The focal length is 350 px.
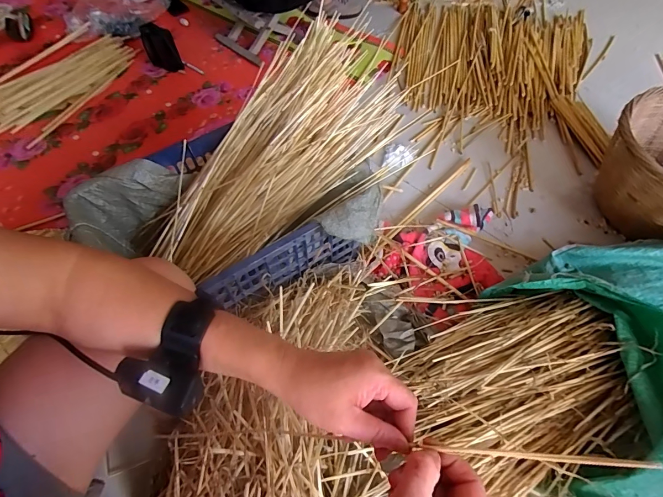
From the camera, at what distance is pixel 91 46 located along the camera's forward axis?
1316mm

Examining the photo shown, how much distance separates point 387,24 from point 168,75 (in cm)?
96.0

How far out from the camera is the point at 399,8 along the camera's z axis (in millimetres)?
1496

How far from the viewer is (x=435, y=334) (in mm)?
701

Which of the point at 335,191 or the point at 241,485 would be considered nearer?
the point at 241,485

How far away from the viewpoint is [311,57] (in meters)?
0.699

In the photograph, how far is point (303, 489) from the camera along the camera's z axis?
52.9cm

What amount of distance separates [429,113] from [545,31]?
2.237 feet

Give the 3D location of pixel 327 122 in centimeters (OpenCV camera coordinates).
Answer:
(-0.8, -24.5, 67.6)

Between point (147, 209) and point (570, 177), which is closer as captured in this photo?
point (147, 209)

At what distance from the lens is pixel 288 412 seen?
1.741 feet

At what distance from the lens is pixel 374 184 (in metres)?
0.653

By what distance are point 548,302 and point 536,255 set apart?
0.814 feet

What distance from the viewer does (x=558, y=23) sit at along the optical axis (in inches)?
55.93

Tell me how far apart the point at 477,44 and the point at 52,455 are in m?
1.627

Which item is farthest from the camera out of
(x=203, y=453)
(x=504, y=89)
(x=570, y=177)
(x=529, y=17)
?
(x=529, y=17)

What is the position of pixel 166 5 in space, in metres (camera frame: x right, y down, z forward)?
(-0.710, -1.044, 1.486)

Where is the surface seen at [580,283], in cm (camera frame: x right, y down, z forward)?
(46.7, 6.6, 64.9)

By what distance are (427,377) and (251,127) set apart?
23.69 inches

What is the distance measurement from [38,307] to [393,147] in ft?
3.197

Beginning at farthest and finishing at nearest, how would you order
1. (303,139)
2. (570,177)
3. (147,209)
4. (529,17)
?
(529,17) → (570,177) → (147,209) → (303,139)

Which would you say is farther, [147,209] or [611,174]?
[611,174]

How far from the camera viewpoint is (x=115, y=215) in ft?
2.361
